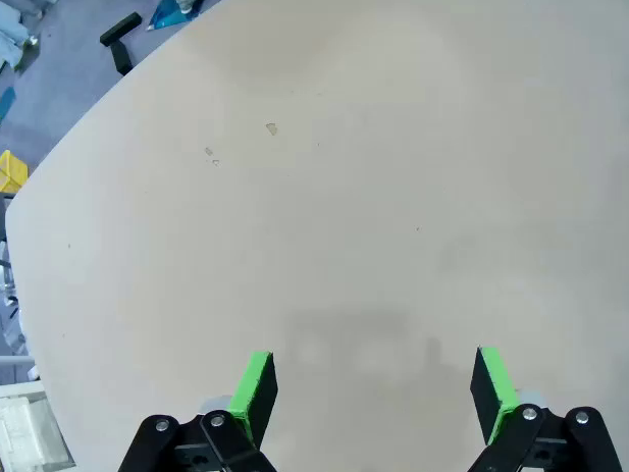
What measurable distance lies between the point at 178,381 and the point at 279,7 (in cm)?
35.3

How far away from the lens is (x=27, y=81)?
1.881m

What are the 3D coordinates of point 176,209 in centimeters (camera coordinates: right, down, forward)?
(-11.7, -2.3, 29.7)

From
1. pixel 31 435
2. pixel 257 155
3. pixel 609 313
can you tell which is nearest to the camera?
pixel 609 313

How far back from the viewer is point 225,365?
0.263m

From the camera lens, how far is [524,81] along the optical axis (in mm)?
239

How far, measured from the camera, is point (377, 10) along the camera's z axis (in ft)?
0.927

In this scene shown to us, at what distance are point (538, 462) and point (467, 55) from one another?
28.2cm

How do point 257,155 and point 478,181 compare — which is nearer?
point 478,181

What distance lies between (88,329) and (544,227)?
40.2 cm

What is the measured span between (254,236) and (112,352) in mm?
178

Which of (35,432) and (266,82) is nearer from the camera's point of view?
(266,82)

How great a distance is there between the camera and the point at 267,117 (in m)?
0.290

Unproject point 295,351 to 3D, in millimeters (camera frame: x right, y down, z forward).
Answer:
(-14, 81, 251)

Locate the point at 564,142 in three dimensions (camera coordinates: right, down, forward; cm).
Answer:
(18.7, -7.0, 22.5)

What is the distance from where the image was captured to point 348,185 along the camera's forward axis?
0.262 metres

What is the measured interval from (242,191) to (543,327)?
9.63 inches

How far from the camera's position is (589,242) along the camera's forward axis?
0.686 feet

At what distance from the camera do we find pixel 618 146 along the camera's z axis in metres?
0.211

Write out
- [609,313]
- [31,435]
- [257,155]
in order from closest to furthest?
[609,313] < [257,155] < [31,435]

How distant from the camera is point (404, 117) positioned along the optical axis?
26.0cm

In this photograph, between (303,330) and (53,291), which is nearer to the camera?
(303,330)

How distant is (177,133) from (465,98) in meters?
0.247
